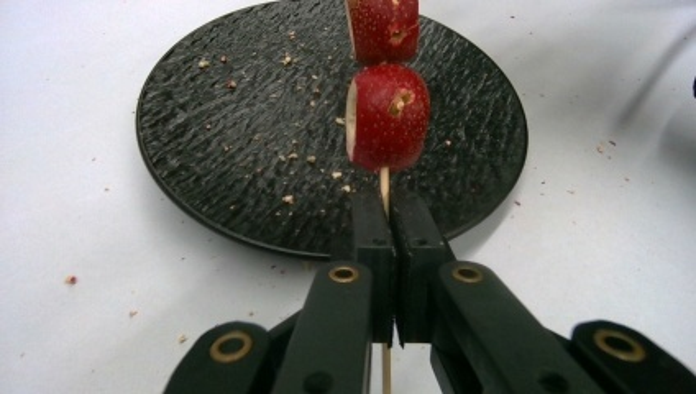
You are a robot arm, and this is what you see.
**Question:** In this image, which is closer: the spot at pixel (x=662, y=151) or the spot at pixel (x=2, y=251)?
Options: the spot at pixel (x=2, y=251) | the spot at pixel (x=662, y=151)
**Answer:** the spot at pixel (x=2, y=251)

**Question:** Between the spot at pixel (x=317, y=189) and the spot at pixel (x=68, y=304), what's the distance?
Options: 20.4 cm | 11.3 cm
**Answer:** 11.3 cm

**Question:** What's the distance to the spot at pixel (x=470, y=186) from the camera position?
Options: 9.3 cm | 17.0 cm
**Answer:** 17.0 cm

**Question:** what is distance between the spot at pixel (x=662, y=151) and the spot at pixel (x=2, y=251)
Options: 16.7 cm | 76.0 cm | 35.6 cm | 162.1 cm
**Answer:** 35.6 cm

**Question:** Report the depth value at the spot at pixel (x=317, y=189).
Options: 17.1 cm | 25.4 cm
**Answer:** 17.1 cm

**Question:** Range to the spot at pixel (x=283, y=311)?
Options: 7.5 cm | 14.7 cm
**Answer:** 14.7 cm

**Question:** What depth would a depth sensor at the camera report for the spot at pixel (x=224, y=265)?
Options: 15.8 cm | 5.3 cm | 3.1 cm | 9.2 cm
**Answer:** 15.8 cm

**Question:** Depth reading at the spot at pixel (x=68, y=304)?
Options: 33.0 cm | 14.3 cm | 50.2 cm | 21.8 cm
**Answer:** 14.3 cm

